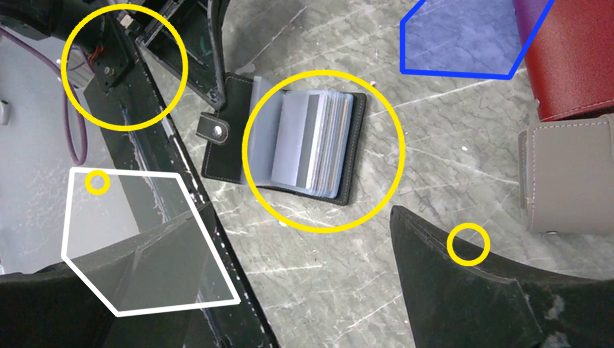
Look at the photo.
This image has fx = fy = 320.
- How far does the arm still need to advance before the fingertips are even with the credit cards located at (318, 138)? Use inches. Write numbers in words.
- five inches
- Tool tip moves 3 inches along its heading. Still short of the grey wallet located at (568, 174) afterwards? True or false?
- false
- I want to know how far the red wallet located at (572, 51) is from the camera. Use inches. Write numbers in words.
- eight inches
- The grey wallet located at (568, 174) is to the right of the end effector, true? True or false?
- true
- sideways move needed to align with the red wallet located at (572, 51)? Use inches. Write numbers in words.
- right: seven inches
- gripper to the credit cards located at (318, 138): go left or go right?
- right
